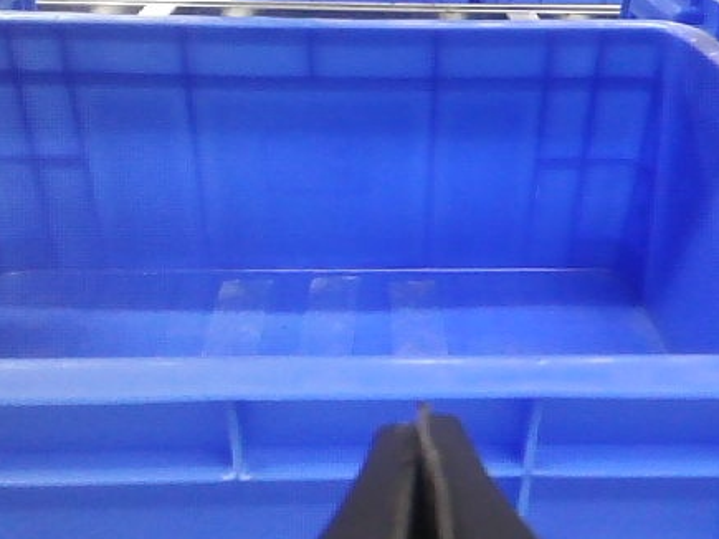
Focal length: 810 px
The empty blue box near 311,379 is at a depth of 17 centimeters.
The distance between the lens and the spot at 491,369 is 17 centimeters.
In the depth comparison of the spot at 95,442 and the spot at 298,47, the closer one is the spot at 95,442.
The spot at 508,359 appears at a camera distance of 18 centimeters.
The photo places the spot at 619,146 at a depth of 46 centimeters.
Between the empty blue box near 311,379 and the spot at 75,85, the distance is 33 centimeters.
